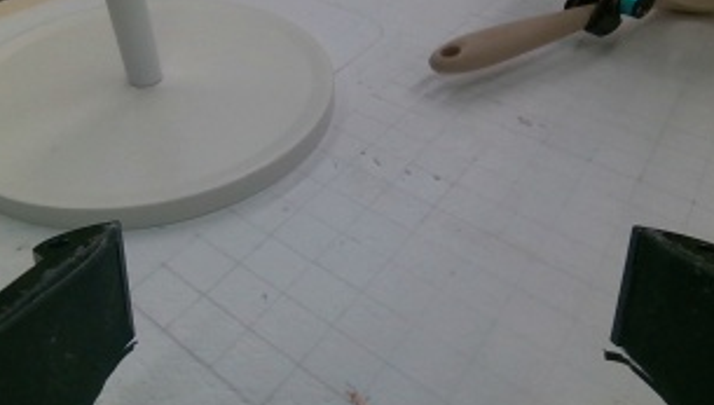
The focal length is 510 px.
I'd like the distance from the camera to point column 223, row 209.

approximately 226 mm

Point column 268, row 40 farther than point column 286, row 272 by?

approximately 116 mm

Estimate the camera's range to point column 104, row 26.

approximately 319 mm

distance from camera to point column 600, row 43?

approximately 383 mm

Tell me the distance between point column 574, row 57 and point column 286, row 272.

approximately 273 mm

